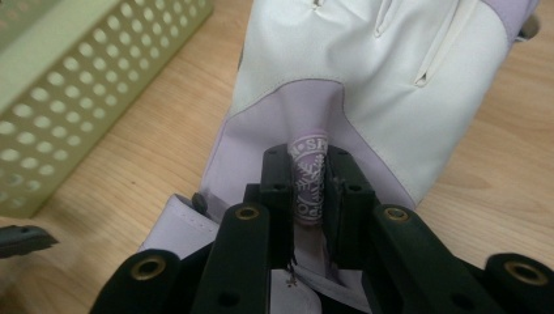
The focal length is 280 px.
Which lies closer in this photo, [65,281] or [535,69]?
[65,281]

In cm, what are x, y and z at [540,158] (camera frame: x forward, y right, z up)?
(20.6, 19.3, -0.1)

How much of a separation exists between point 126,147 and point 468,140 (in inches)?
11.17

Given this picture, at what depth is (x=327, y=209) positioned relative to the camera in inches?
3.55

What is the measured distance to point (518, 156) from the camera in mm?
208

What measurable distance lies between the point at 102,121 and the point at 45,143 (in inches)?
1.84

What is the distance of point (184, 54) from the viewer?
0.945 feet

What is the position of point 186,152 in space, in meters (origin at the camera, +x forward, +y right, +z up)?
(0.242, -0.076, 0.005)

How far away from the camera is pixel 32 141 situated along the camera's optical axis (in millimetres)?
204

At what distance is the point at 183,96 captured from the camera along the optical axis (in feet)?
0.87

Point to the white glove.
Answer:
[365,79]

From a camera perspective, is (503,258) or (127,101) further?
(127,101)

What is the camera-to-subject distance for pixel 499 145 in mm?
213

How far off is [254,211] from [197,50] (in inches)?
10.15

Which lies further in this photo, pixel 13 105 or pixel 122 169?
pixel 122 169

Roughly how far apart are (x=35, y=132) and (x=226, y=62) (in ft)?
0.54

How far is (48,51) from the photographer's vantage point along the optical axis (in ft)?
0.64

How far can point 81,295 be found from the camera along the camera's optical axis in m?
0.20
